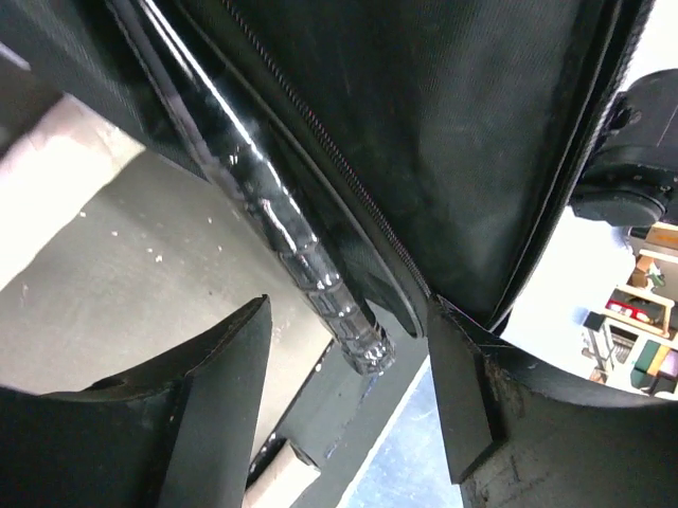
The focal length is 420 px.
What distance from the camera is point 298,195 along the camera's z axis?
0.442 feet

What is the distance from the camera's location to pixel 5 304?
15.1 cm

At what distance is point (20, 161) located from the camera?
0.425ft

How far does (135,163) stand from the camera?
0.542ft

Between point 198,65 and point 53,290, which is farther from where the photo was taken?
point 53,290

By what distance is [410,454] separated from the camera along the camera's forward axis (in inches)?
16.06

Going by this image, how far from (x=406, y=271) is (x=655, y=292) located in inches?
158.82

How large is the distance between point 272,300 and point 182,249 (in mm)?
63

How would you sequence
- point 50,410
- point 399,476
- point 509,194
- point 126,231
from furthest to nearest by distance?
1. point 399,476
2. point 126,231
3. point 509,194
4. point 50,410

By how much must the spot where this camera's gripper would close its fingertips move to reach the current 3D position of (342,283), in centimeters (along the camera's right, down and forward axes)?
(-0.2, -0.8, 1.5)

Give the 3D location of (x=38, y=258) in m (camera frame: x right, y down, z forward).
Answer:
(-0.115, 0.002, 0.153)

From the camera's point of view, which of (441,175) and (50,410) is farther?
(441,175)

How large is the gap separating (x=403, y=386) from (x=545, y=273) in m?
0.257

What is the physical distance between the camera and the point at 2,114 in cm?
13.3

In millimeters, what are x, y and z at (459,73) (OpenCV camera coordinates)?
(26, -41, 94)

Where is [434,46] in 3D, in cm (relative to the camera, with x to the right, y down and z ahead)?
(2.0, -4.6, 9.1)

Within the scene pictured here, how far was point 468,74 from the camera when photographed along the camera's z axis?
93 mm

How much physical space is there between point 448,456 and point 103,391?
9.0 cm

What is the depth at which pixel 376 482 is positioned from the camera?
380mm

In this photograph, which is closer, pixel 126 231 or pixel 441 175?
pixel 441 175

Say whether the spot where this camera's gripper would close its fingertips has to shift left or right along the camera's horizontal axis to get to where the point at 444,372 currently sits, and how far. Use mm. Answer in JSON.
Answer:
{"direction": "right", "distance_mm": 28}

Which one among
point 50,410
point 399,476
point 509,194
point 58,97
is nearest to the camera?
point 50,410

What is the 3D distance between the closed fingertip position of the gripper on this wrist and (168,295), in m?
0.094

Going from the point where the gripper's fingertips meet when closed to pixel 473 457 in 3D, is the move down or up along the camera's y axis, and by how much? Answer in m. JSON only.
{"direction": "down", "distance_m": 0.026}

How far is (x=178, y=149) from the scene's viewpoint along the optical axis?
0.119 m

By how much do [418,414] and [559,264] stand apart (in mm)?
278

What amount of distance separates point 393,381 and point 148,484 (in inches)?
11.61
